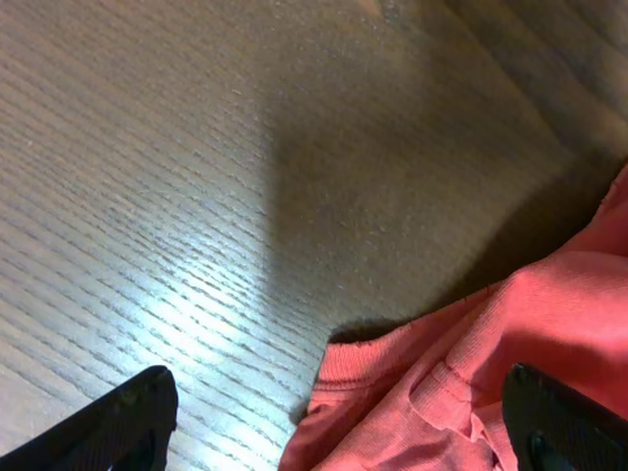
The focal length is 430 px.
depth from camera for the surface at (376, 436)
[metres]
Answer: About 0.150m.
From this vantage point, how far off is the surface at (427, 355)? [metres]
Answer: I'd estimate 0.147m.
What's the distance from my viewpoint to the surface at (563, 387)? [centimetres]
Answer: Looks like 7.5cm.
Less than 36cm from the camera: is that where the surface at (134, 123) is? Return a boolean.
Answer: True
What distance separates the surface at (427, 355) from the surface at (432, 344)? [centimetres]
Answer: Approximately 0.7cm.
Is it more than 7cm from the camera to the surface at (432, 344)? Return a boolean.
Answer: True
